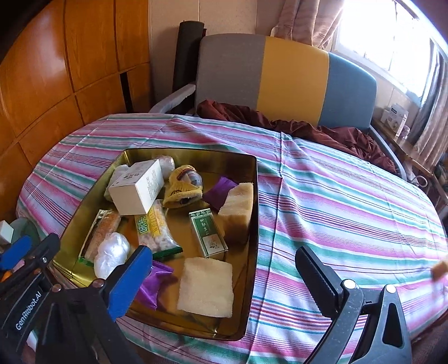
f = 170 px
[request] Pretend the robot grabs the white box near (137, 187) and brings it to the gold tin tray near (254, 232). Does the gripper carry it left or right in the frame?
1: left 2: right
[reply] 2
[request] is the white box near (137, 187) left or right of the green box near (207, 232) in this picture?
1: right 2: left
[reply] 2
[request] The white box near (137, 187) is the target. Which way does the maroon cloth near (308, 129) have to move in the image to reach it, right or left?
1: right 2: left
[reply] 2
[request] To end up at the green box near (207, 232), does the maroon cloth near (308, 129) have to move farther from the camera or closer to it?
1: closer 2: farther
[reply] 1
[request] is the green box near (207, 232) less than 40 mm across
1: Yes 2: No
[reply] 1
